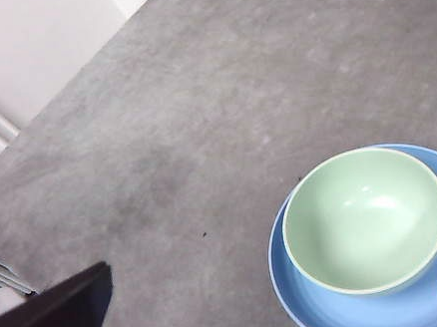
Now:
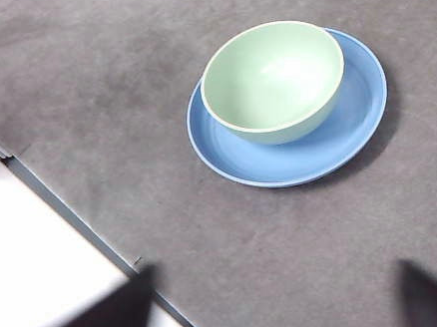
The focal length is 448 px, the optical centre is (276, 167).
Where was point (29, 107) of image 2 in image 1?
[49, 242]
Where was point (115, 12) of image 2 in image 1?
[119, 137]
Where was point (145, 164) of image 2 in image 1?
[157, 286]
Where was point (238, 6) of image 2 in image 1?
[229, 113]
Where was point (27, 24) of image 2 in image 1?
[42, 160]
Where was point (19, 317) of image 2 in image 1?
out of view
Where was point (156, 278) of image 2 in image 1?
on the gripper
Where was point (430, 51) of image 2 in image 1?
[413, 129]
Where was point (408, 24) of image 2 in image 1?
[388, 106]
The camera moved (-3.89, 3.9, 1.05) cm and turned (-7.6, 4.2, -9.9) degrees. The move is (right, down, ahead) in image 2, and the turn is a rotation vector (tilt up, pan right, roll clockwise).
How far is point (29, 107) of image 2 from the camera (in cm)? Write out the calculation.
In image 1: (49, 242)
Lens distortion: small
Without the rotation = (49, 242) rotated by (7.6, -4.2, 9.9) degrees = (3, 140)
Disparity in y = 140 - 107 = 33 px
Pixels from centre = 140 - 167 = -27 px
Depth = (focal length · move down - pixels from centre · move ahead) / disparity = (448 · 3.9 - (-27) · 1.05) / 33 = (1747.2 - (-28.35)) / 33 = 1775.55 / 33 = 53.8 cm
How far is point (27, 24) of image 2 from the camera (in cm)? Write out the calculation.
In image 1: (42, 160)
Lens distortion: small
Without the rotation = (42, 160) rotated by (7.6, -4.2, 9.9) degrees = (4, 53)
Disparity in y = 53 - 24 = 29 px
Pixels from centre = 53 - 167 = -114 px
Depth = (focal length · move down - pixels from centre · move ahead) / disparity = (448 · 3.9 - (-114) · 1.05) / 29 = (1747.2 - (-119.7)) / 29 = 1866.9 / 29 = 64.4 cm
